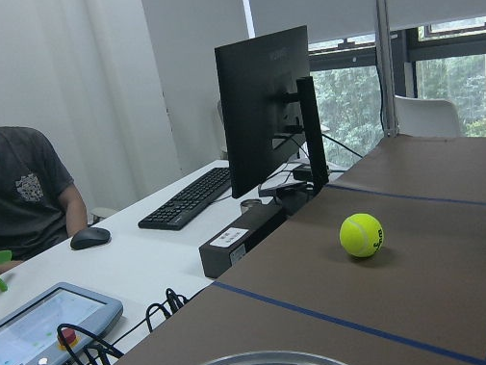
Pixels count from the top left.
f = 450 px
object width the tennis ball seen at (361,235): 0.066 metres
